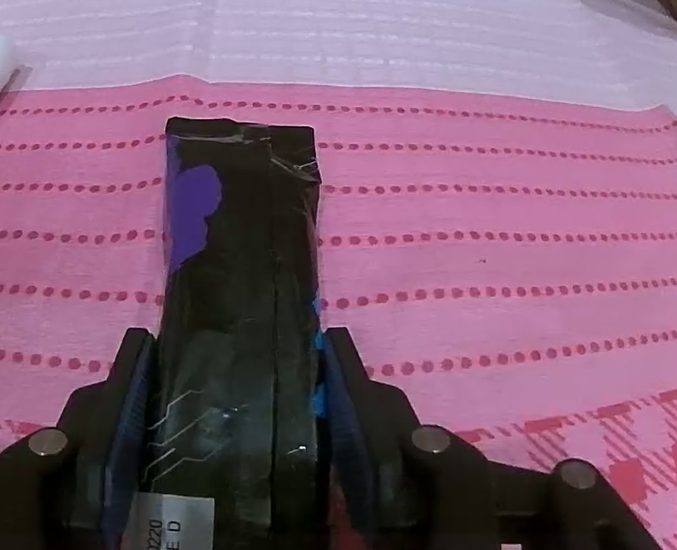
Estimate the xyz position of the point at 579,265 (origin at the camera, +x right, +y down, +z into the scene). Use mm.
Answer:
(83, -1, 163)

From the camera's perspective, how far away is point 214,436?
99 millimetres

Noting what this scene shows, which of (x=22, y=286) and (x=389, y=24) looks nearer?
(x=22, y=286)

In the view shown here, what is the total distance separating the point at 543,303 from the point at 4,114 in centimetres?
20.7

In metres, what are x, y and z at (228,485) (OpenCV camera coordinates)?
(-0.020, 0.042, 0.094)

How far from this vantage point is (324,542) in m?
0.092

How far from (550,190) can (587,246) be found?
0.026 meters

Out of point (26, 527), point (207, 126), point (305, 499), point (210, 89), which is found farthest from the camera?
point (210, 89)

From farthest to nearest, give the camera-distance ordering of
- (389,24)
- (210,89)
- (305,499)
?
1. (389,24)
2. (210,89)
3. (305,499)

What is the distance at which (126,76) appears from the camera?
18.2 cm

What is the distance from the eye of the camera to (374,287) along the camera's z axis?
0.484ft

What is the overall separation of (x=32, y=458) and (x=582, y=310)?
15.4cm

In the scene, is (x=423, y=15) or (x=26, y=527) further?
(x=423, y=15)

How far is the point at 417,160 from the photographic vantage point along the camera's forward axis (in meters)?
0.177

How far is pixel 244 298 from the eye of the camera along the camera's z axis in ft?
0.397

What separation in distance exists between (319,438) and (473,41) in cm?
20.2

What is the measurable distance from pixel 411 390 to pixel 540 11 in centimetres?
24.2

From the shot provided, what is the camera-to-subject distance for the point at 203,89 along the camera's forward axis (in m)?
0.183

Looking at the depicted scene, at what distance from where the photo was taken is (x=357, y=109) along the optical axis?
0.187m

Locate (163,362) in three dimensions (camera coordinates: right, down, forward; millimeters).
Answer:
(-38, 20, 109)

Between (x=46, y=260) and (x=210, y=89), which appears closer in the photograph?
(x=46, y=260)

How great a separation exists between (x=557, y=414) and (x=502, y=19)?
0.207 metres

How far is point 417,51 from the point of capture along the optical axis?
21.4 centimetres
